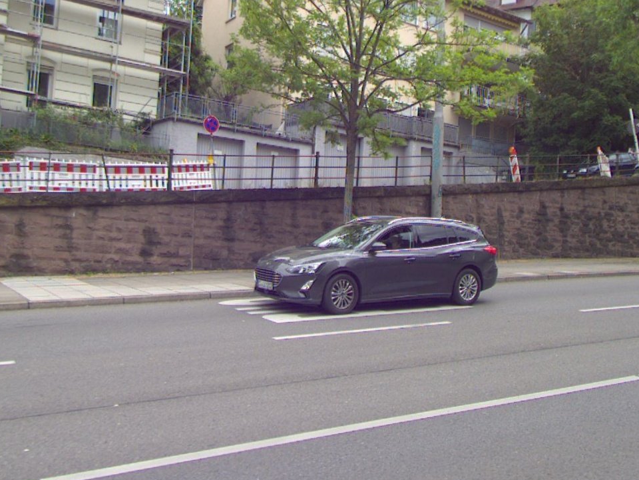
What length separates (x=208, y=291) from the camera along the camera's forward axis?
11498mm

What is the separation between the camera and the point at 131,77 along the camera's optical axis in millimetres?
26773

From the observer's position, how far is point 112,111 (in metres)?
24.7

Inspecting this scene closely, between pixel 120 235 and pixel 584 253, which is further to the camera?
pixel 584 253

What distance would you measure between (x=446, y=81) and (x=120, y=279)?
9276 millimetres

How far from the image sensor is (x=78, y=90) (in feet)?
83.8

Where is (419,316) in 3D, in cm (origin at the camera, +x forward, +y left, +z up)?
(994, -147, -108)

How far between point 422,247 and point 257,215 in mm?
6704

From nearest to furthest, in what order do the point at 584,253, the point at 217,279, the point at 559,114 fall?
the point at 217,279
the point at 584,253
the point at 559,114

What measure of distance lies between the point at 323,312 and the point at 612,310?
16.0ft

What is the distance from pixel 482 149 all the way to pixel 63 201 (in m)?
26.2

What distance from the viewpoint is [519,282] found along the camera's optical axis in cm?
1469

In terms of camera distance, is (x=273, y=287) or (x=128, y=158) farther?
(x=128, y=158)

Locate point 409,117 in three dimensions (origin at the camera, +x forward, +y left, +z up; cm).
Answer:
(3190, -429, 566)

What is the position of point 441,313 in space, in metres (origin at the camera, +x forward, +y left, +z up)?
(10.23, -1.84, -1.07)

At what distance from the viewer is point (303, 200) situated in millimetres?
17992

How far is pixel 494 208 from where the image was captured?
22.4 m

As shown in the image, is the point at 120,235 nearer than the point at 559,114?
Yes

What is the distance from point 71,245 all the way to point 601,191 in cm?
1926

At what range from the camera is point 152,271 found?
565 inches

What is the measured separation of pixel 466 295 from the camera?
11.9m

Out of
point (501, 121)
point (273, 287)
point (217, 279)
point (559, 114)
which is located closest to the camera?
point (273, 287)

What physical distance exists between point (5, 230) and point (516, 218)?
53.4 ft
